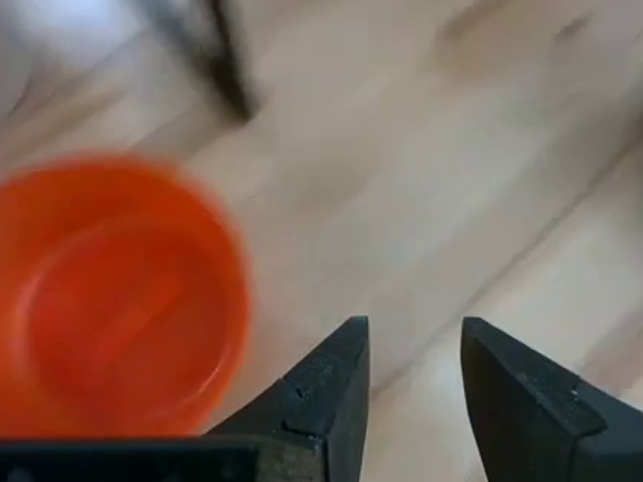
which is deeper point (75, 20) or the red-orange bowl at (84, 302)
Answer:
point (75, 20)
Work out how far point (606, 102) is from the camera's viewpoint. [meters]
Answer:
0.252 m
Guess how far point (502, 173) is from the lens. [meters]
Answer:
0.243 m
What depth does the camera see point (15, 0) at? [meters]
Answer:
0.263 m
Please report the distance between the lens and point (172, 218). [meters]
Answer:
0.233 m
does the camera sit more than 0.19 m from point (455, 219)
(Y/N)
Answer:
Y
